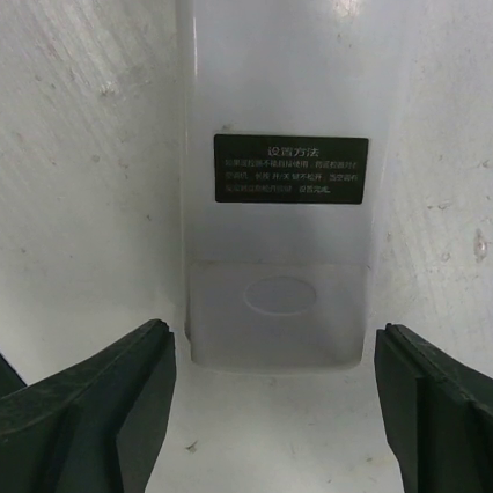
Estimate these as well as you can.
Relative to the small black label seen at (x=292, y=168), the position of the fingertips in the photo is lower.
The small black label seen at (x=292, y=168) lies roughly 5 centimetres from the fingertips.
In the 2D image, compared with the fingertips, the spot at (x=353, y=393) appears lower.
